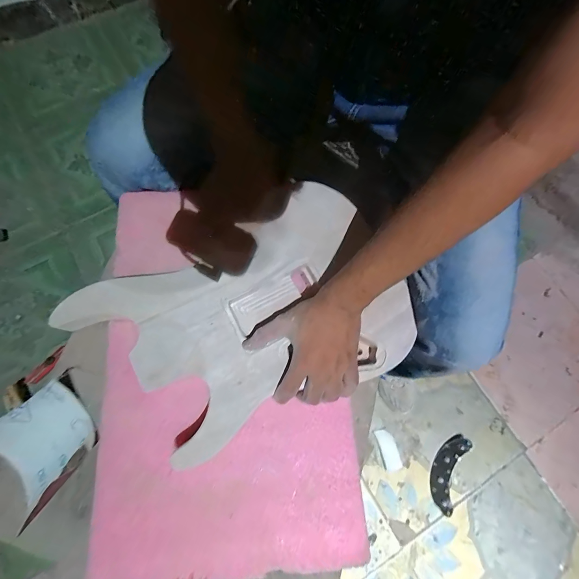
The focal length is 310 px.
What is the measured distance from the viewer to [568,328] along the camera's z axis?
2.932 ft

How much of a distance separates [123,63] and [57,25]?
23.2 cm

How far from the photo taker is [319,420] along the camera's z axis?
418 millimetres

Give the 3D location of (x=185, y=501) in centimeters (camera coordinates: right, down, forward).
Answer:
(-13.0, 26.4, 38.2)

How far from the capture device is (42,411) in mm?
389

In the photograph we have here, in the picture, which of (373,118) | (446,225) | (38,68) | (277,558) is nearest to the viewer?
(446,225)

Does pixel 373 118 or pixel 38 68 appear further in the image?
pixel 38 68

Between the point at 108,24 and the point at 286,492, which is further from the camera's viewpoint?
the point at 108,24

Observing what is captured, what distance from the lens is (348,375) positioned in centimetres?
38.3

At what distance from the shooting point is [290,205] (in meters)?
0.456

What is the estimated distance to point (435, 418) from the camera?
2.653 ft

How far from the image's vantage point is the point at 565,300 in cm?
94.4

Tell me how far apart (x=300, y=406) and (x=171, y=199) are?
378 mm

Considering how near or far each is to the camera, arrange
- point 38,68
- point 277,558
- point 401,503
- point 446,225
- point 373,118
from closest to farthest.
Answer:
point 446,225, point 277,558, point 373,118, point 401,503, point 38,68

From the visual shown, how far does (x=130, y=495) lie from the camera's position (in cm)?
37.5

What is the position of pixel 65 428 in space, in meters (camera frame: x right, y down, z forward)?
(-0.291, 0.181, 0.398)

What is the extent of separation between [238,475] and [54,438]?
0.238 meters

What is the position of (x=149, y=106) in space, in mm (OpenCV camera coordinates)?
(-189, -247, 415)

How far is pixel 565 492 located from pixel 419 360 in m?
0.735

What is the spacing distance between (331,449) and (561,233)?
1.081 meters

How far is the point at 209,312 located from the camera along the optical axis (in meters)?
0.404

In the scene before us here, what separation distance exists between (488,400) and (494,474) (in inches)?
6.97
